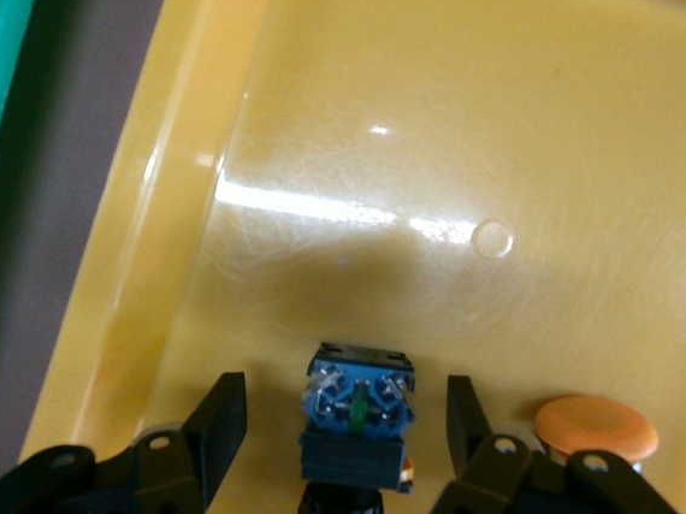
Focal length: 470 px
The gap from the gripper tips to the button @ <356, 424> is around 0.015 meters.
